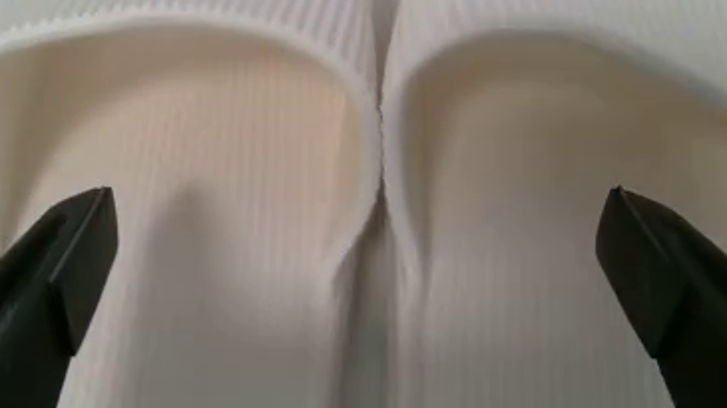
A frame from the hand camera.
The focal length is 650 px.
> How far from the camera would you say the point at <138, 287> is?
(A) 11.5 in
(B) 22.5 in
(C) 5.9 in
C
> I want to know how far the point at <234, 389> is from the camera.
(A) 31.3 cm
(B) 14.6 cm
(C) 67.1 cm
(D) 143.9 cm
B
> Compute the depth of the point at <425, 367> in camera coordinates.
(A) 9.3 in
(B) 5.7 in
B
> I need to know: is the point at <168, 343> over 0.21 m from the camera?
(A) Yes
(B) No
B
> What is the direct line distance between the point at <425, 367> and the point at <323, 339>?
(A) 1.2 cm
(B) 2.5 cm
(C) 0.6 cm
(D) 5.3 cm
B
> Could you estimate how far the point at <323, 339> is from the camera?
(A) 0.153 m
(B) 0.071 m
A
